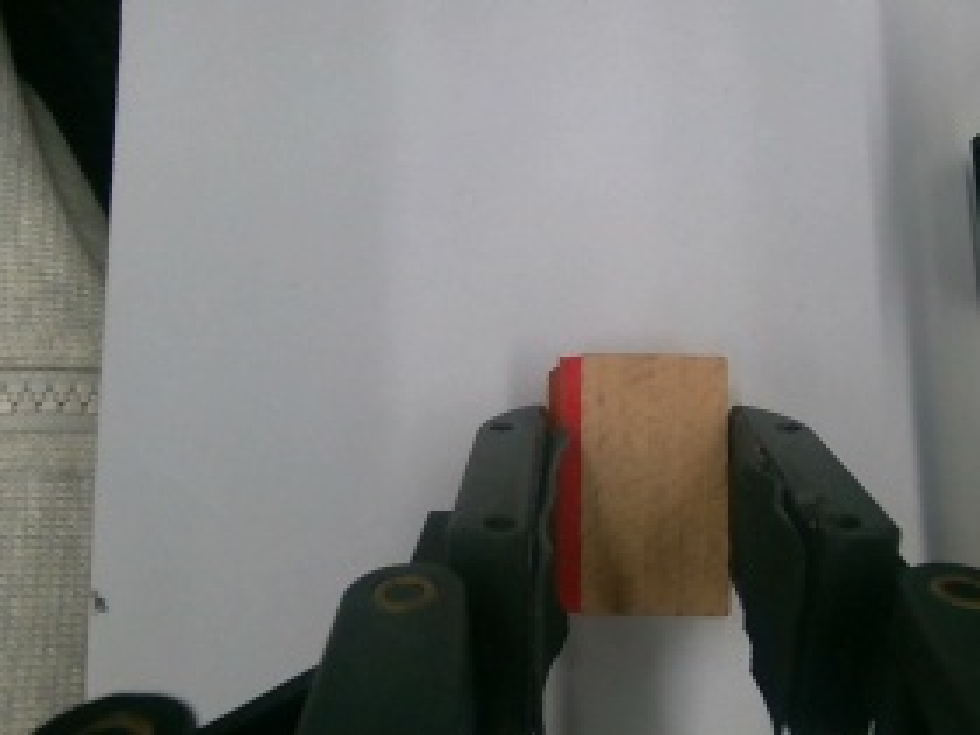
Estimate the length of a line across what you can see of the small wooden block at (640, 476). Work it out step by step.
True size ≈ 3.0 cm
Opposite edges: (640, 355), (640, 614)
Size in the image = 614 - 355 = 259 px
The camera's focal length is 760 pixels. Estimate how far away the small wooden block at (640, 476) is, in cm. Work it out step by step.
Depth = focal length · true size / size in the image = 760 · 3.0 / 259 = 8.8 cm
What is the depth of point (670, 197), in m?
0.12
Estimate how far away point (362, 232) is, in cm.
12.4
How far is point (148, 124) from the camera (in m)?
0.13
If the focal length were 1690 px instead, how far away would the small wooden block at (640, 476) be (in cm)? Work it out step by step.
Depth = focal length · true size / size in the image = 1690 · 3.0 / 259 = 19.6 cm
